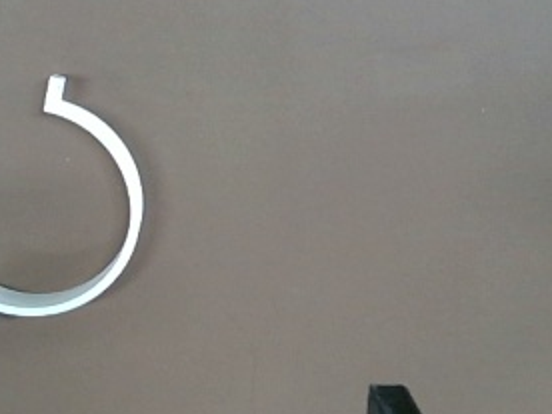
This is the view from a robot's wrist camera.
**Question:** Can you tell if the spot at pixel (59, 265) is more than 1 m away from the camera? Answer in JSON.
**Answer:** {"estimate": false}

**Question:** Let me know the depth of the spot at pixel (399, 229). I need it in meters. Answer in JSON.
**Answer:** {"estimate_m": 0.597}

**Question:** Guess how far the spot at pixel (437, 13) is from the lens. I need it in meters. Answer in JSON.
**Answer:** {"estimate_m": 0.560}

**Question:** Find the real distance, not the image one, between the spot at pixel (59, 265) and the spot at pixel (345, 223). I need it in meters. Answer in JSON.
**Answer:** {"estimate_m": 0.216}

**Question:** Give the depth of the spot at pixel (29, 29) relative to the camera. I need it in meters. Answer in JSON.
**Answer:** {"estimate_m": 0.532}

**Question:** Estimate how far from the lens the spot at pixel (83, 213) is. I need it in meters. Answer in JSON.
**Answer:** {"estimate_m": 0.569}

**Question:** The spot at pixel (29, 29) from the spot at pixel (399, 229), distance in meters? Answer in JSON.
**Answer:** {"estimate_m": 0.310}

